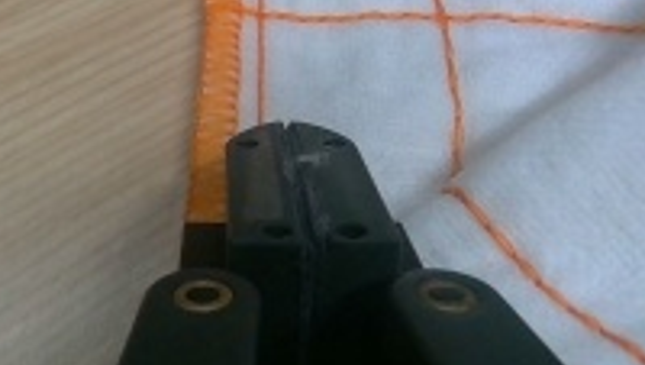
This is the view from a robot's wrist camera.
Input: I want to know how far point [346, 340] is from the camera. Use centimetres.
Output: 8 centimeters
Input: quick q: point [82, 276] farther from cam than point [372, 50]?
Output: Nope
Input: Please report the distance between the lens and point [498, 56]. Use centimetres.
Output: 14 centimeters
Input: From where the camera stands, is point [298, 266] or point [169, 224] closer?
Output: Point [298, 266]
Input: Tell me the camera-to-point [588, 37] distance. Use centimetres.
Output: 14 centimeters
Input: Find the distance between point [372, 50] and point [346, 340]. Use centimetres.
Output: 7 centimeters
